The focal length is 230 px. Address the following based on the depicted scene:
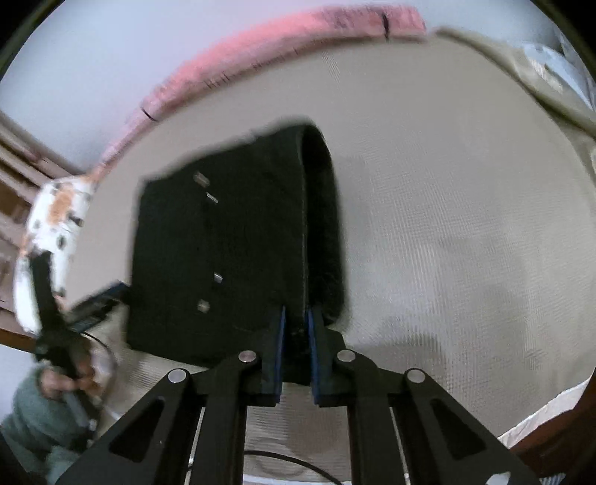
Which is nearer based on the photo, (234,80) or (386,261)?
(386,261)

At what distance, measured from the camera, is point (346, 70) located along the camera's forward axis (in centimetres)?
26.6

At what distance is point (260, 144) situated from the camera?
6.60 inches

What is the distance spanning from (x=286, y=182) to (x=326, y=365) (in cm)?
12.1

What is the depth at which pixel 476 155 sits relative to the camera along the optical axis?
0.159m

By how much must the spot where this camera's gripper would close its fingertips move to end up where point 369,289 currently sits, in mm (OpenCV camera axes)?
(54, -9, 34)

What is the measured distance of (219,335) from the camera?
6.46 inches

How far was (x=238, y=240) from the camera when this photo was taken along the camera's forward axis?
168 millimetres

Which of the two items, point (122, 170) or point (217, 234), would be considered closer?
point (217, 234)

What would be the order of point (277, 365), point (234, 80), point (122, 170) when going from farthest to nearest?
1. point (122, 170)
2. point (234, 80)
3. point (277, 365)

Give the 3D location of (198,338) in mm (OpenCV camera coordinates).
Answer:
(-83, 74, 173)

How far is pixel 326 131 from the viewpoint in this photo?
0.763 feet

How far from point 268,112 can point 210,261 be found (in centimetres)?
23.7

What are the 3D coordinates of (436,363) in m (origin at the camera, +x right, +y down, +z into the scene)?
(0.100, 0.079, 0.126)

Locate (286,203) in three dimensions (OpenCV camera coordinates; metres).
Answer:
(-0.006, -0.033, 0.153)

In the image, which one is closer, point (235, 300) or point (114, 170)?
point (235, 300)

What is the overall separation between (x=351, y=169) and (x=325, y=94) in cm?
15.0

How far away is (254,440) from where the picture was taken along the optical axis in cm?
14.6

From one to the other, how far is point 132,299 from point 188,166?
0.171 m

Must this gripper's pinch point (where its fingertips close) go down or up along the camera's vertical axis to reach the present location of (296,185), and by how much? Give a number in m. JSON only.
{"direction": "up", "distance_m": 0.081}

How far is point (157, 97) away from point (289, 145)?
0.505 metres

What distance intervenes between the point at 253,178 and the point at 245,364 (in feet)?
0.443

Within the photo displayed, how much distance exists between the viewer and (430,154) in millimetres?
179

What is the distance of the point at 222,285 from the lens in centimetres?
17.0

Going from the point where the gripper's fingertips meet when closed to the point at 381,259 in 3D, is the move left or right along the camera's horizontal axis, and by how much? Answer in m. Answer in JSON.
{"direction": "right", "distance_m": 0.065}

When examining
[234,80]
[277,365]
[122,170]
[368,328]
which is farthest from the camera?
[122,170]

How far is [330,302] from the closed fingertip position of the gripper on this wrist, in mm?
32
